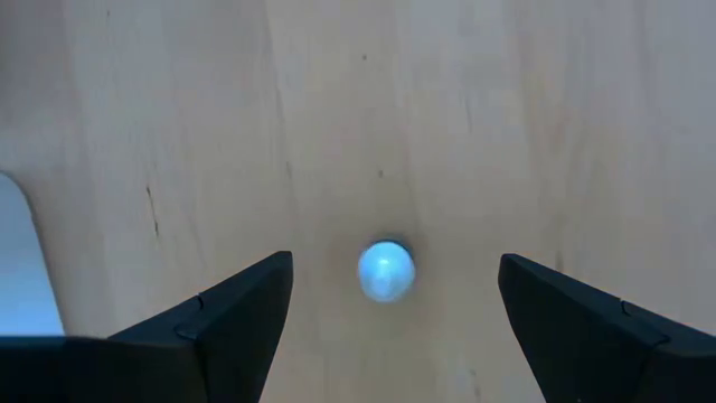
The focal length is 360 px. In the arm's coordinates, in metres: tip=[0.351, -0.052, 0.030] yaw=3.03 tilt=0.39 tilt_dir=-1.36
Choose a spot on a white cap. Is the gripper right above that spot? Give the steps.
White cap: pixel (386, 272)
Where the gripper would land: (394, 268)
Offset right in the picture ≈ -0.002 m
Offset up in the picture ≈ -0.001 m
Picture right, in the arm's axes = (cos(yaw), sin(yaw)) = (cos(3.03), sin(3.03)) = (-0.994, 0.111)
Picture up, in the arm's axes = (-sin(yaw), cos(yaw)) = (-0.111, -0.994)
Move = offset right × picture right + offset up × picture up = -0.002 × (-0.994, 0.111) + (-0.001) × (-0.111, -0.994) = (0.002, 0.001) m
Target = tip + move = (0.351, -0.052) + (0.002, 0.001) = (0.353, -0.051) m
Distance to move = √(0.002² + 0.001²) = 0.002 m
Lined up (within 0.02 m)? 0.002 < 0.02, so yes
